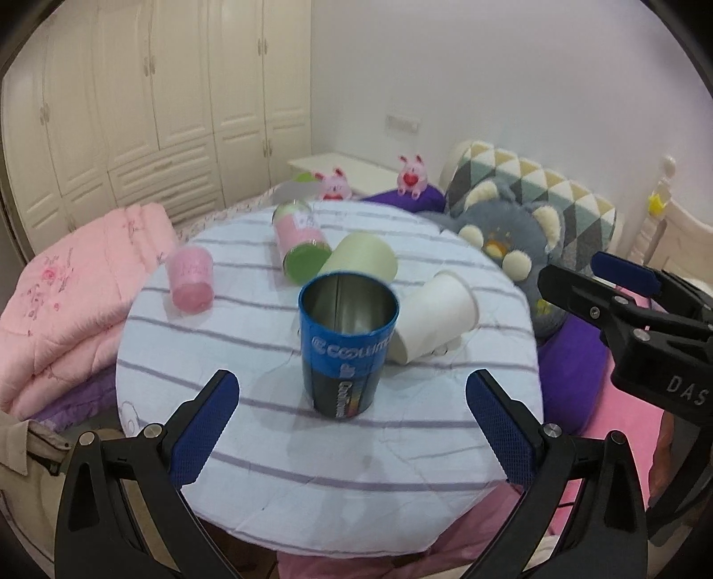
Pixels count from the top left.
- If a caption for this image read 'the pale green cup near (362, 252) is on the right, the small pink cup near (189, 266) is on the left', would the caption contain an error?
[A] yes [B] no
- B
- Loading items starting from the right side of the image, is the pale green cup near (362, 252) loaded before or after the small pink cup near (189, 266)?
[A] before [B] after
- A
